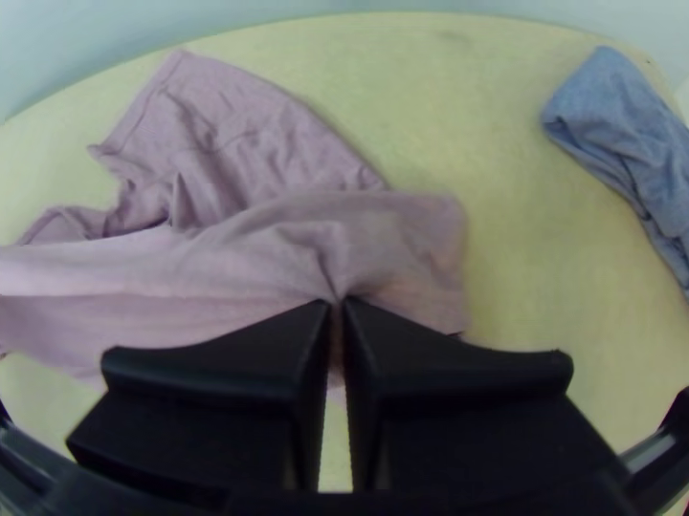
Q: Could you check if point column 327, row 20 is closer to the camera than 39 cm? Yes or no?
A: Yes
Q: What is the true 3D distance from point column 499, row 25 to point column 394, row 162?
A: 21 cm
Q: Estimate depth: point column 352, row 118.
A: 24 cm, roughly.
Q: Along the viewing direction, how far away is point column 499, row 25?
A: 24 cm from the camera.
Q: How far does point column 394, row 162 lie from the point of view of this shot?
A: Depth: 23 cm.
Q: Would you say point column 565, row 99 or point column 400, row 23 is farther from the camera?
A: My answer is point column 400, row 23.
